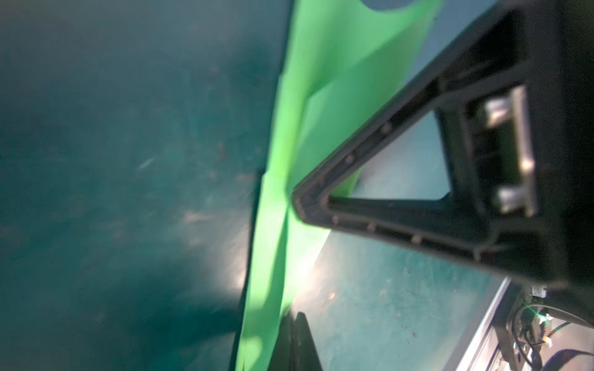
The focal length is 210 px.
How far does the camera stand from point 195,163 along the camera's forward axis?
0.080m

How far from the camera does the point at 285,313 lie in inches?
3.84

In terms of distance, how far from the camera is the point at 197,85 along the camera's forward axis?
0.262 feet

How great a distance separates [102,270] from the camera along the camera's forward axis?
67mm

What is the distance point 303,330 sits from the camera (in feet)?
0.261

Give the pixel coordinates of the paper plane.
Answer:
(321, 80)

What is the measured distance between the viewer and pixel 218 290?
84 millimetres

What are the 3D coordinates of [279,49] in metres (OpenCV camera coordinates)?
(-0.007, -0.062, 0.095)

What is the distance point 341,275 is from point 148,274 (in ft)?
0.289

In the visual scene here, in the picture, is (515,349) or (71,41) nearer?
(71,41)

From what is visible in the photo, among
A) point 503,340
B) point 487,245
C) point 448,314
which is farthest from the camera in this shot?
point 503,340

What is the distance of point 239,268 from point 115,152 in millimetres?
59

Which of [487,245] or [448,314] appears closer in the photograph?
[487,245]

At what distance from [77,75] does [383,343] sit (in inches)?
7.26

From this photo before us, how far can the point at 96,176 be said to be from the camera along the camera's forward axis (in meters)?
0.066

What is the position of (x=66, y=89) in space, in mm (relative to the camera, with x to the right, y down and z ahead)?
(-69, -30, 63)

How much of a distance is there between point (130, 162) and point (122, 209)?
0.015 m

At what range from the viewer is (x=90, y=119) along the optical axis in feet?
0.215
